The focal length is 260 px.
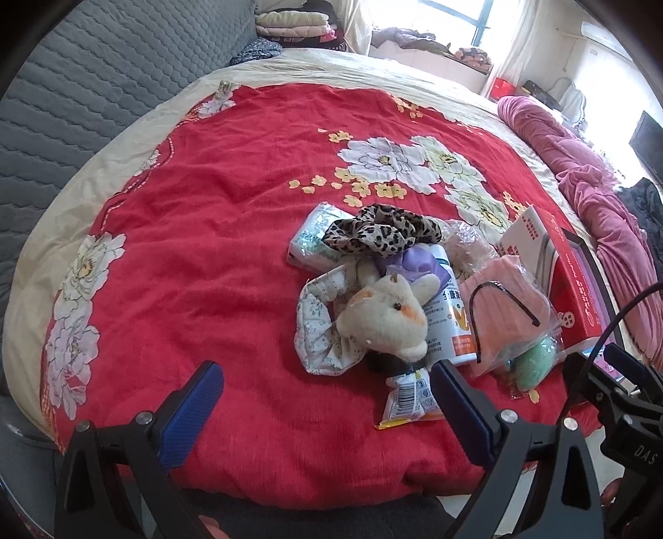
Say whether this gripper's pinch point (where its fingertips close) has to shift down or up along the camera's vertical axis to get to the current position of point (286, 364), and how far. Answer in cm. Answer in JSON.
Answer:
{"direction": "down", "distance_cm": 2.2}

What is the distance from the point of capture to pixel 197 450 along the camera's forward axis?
0.129 m

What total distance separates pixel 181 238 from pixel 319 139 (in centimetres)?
27.8

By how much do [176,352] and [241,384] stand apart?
0.062 m

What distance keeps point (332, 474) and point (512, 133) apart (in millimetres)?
1304

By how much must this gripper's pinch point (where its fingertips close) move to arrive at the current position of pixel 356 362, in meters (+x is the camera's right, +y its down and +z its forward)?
(0.020, 0.017, 0.042)

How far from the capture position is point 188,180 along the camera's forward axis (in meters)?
0.269

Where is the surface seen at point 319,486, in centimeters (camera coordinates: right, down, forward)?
(-0.6, 12.9, 12.9)

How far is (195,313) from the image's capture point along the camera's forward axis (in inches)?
7.62

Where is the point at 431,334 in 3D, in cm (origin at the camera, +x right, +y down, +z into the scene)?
(8.1, 3.6, 18.6)

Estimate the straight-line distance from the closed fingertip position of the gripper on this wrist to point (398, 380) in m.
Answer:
0.067

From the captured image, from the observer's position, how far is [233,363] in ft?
0.586

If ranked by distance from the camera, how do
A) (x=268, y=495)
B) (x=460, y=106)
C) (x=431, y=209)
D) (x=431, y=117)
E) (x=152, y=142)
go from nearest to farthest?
(x=268, y=495) → (x=431, y=209) → (x=152, y=142) → (x=431, y=117) → (x=460, y=106)

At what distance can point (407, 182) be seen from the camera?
334 millimetres

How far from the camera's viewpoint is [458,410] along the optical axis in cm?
8.1

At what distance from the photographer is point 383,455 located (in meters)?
0.144

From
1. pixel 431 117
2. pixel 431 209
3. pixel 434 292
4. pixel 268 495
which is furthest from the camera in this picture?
pixel 431 117

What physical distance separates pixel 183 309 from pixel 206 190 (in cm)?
16.4

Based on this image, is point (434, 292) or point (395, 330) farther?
point (434, 292)

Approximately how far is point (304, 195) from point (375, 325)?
0.197 m

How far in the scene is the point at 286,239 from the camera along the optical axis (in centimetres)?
24.2

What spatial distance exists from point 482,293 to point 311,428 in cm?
18.3

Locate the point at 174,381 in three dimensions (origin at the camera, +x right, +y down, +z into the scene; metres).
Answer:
(-0.119, 0.071, 0.161)

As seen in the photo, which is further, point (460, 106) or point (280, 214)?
point (460, 106)

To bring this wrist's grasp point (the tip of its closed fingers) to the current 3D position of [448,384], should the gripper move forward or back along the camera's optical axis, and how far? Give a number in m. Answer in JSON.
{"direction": "back", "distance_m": 0.038}

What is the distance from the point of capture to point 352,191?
0.302 meters

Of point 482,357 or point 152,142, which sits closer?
point 482,357
